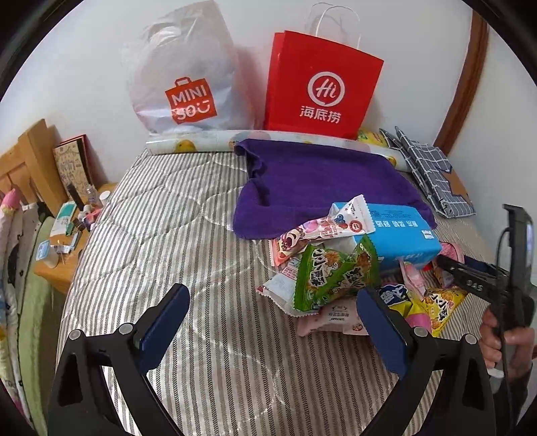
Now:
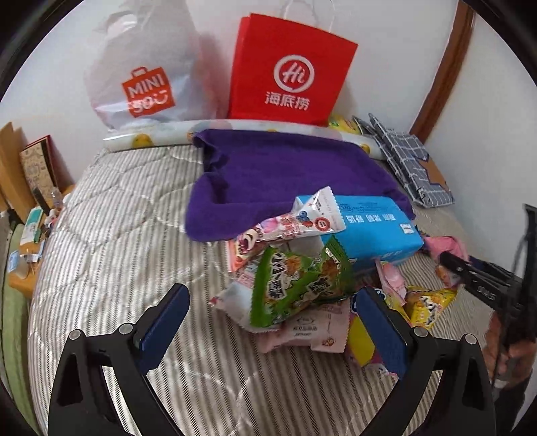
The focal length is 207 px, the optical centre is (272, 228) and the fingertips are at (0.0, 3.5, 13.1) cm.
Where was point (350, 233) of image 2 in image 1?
[378, 235]
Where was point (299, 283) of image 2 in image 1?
[338, 271]
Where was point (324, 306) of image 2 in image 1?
[354, 298]
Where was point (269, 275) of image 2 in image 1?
[311, 267]
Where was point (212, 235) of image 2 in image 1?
[257, 234]
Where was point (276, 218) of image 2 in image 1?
[317, 220]
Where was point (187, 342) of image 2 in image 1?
[233, 325]
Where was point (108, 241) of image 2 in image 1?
[157, 234]
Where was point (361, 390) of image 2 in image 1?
[382, 376]
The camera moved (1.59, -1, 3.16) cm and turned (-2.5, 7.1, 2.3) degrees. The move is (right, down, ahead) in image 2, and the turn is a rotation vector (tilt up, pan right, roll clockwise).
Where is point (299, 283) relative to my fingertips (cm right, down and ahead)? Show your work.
Match in image 1: (338, 271)
Lens distortion: too large to triangulate
Depth by eye ≈ 13.3 cm
Right of the camera = (x − centre x) × depth / focal length = (299 − 272) × 13.3 / 207 = 1.7 cm
Down from the camera = (y − centre y) × depth / focal length = (283 − 228) × 13.3 / 207 = 3.5 cm
Offset = (right, down, depth) − fingertips = (1.7, 3.5, 13.3) − (0.0, 3.5, 13.1) = (1.7, 0.0, 0.2) cm
Between the fingers? yes
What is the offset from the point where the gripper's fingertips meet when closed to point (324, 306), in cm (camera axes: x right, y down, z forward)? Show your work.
Match in image 1: (354, 298)
Lens distortion: large, but it has little effect on this depth
Corrected for the turn = (354, 298) rotated by (2.5, -7.1, -2.3) degrees = (327, 283)
Disparity in y = 283 − 306 = -23 px
Pixels from centre = 283 − 228 = 55 px
Depth = (focal length × move down − pixels from centre × move ahead) / disparity = (207 × (-1) − 55 × 3.16) / (-23) = (-207 − 173.8) / (-23) = -380.8 / (-23) = 16.6 cm
Right of the camera ≈ 4.4 cm
Down from the camera ≈ 6.7 cm
Offset = (right, down, depth) − fingertips = (4.4, 6.7, 16.6) − (0.0, 3.5, 13.1) = (4.4, 3.2, 3.5) cm
Between the fingers? no
